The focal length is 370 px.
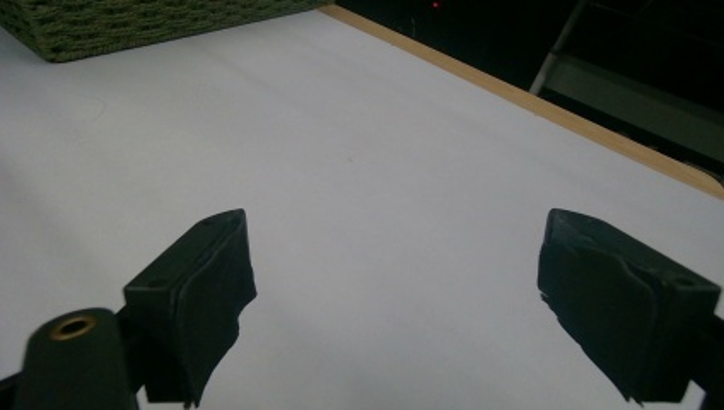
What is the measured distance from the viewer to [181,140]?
277 millimetres

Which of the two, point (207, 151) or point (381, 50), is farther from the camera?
point (381, 50)

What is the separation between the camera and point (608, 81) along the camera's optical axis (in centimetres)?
145.6

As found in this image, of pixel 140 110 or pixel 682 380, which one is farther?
pixel 140 110

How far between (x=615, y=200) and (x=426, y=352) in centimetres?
24.2

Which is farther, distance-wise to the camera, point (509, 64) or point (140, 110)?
point (509, 64)

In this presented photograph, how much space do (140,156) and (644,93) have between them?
5.711ft

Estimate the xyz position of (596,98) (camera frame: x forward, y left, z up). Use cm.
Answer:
(151.1, -96.5, 43.6)

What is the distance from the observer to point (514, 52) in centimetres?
157.8

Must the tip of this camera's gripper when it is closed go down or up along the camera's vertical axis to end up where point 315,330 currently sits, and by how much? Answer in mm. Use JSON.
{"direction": "down", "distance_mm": 58}

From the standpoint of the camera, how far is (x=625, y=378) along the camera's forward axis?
69 millimetres

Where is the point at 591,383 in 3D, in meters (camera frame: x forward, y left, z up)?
(0.197, -0.123, -0.096)

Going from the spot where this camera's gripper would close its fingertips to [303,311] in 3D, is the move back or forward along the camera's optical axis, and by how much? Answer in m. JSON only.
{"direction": "forward", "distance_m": 0.084}

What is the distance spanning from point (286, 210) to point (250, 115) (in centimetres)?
11.6

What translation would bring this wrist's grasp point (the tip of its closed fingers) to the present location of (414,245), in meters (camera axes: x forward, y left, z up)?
(0.131, -0.026, -0.020)

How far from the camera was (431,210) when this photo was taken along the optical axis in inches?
10.65

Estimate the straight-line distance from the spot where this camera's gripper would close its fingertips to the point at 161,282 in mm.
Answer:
66

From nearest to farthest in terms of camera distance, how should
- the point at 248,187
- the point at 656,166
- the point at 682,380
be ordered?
the point at 682,380
the point at 248,187
the point at 656,166

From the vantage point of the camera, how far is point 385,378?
17.9cm

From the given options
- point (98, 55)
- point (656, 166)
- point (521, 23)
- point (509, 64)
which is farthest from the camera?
point (509, 64)

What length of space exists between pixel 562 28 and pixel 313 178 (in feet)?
5.089

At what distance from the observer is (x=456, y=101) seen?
402 millimetres

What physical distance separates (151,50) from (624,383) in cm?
43.7

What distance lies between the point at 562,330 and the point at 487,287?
4.8 centimetres

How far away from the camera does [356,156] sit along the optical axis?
0.301m

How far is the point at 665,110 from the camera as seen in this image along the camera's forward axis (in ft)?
4.612

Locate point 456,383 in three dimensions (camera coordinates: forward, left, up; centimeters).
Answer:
(18.4, -4.7, -8.9)
